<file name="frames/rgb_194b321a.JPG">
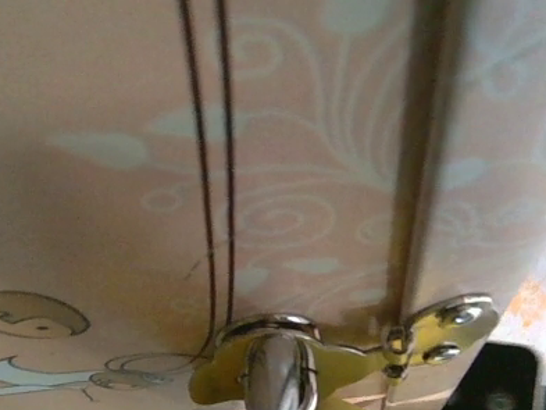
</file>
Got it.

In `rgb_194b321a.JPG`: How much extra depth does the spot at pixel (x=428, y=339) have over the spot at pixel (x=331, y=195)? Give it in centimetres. about 2.5cm
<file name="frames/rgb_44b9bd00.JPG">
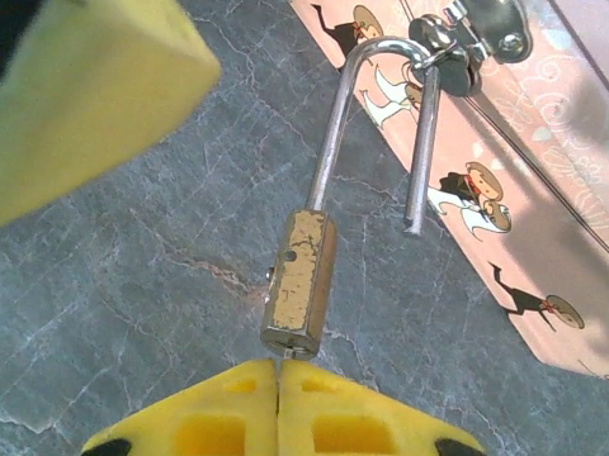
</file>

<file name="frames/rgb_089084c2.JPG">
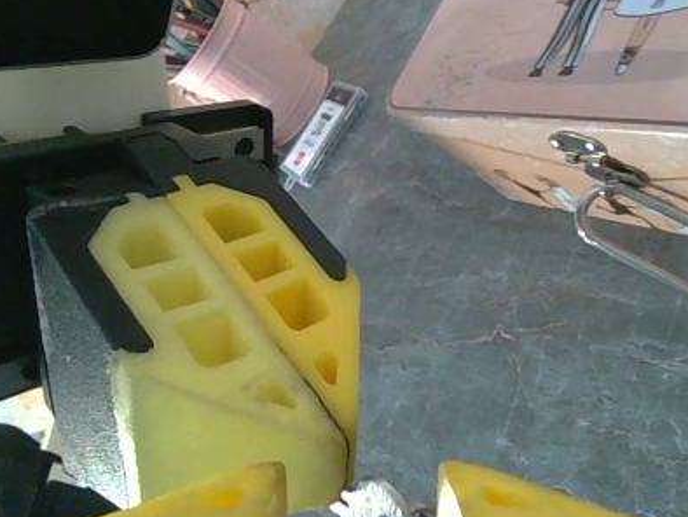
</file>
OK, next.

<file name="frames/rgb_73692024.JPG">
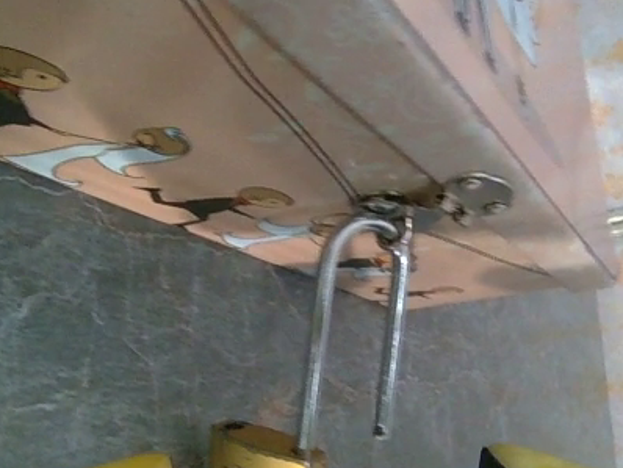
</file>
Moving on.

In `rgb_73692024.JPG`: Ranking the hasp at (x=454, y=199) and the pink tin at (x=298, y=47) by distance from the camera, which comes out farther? the hasp
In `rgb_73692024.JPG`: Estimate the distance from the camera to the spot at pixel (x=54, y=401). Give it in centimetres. about 12.2cm
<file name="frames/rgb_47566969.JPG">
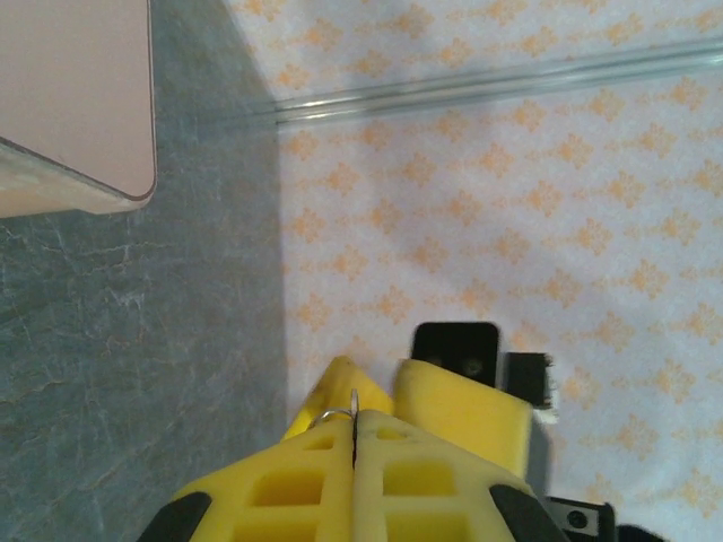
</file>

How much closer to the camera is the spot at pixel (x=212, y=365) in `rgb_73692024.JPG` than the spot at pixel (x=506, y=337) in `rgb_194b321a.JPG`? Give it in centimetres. 44.6cm
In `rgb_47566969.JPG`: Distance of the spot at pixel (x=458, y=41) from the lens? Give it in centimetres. about 64.1cm
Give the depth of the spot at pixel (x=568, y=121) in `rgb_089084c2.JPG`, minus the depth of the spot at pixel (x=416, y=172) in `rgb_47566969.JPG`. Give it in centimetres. -49.9cm
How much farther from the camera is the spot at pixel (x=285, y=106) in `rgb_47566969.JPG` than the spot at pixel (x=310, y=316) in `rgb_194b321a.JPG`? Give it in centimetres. 66.0cm
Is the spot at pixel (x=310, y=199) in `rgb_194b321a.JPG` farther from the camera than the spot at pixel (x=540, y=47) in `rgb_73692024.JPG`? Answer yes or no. no
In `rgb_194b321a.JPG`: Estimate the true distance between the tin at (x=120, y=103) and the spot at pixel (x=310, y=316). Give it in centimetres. about 4.1cm
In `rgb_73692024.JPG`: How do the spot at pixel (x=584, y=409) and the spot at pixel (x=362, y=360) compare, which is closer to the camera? the spot at pixel (x=362, y=360)
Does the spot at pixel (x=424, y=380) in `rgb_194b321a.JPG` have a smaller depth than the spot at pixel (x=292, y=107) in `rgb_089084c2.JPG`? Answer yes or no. yes
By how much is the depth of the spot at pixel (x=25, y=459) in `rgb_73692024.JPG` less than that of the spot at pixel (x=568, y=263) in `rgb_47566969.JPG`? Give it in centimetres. 54.2cm
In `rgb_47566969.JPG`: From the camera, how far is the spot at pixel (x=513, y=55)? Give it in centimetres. about 67.8cm
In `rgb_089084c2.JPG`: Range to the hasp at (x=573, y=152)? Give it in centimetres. about 22.6cm
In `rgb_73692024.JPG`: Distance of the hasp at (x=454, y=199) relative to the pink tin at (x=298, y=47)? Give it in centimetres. about 5.9cm
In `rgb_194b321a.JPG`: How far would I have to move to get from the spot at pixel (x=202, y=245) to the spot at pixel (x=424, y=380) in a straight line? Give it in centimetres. about 5.8cm
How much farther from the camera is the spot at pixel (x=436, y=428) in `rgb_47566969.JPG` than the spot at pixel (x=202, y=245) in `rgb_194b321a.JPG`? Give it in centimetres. 4.3cm
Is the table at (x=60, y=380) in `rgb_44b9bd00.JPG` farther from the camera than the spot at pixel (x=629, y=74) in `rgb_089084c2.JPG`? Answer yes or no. no
